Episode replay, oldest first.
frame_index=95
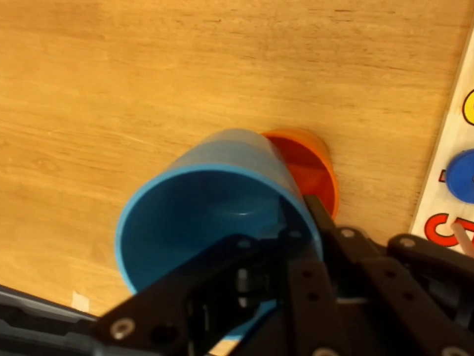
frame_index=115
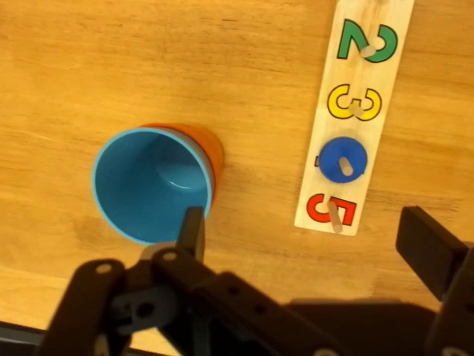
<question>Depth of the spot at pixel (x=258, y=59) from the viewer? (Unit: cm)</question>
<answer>Around 30.0 centimeters</answer>
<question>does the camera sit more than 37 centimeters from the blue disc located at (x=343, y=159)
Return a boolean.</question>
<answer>False</answer>
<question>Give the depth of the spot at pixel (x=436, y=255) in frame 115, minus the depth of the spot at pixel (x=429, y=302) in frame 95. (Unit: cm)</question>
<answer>4.6 centimeters</answer>
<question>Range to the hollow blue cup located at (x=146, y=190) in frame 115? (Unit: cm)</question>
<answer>Around 30.2 centimeters</answer>
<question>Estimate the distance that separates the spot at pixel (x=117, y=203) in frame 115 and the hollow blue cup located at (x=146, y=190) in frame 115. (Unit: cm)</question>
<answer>Around 4.7 centimeters</answer>
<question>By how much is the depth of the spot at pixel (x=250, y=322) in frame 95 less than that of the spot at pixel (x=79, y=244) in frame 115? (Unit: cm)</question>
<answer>25.7 centimeters</answer>
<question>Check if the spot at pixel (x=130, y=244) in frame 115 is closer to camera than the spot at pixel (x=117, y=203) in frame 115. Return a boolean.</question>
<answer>False</answer>
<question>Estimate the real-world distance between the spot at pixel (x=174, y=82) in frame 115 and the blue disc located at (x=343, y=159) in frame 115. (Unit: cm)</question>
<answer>Around 15.7 centimeters</answer>
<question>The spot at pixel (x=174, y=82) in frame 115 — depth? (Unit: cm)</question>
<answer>Around 31.7 centimeters</answer>
